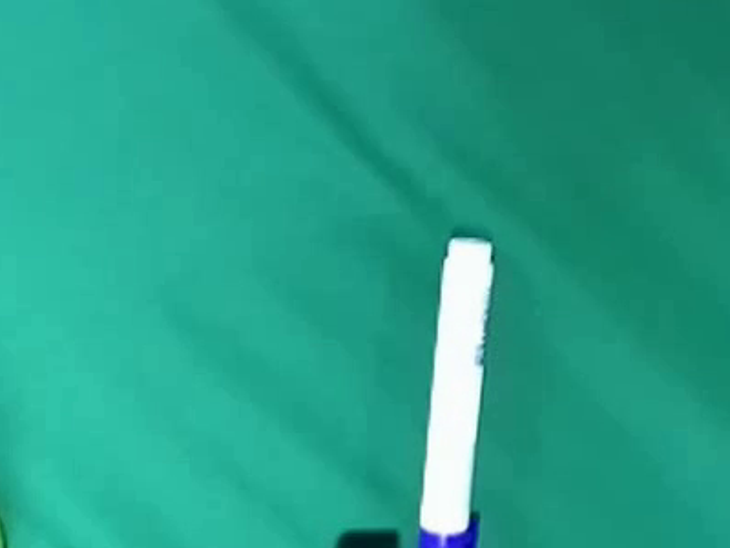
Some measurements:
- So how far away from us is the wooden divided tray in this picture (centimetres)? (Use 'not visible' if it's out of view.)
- not visible
- Less than 80 cm from the camera: is that where the point at (424,46) is?
- yep
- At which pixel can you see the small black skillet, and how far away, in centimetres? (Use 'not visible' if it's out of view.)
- not visible
- Give the pixel coordinates of a marker. (Use 'not visible' if it's out of view.)
- (457,400)
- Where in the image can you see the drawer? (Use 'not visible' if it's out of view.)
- not visible
- What distance separates the point at (302,136) from the camera (centimetres)?
- I'd estimate 41.3 cm.
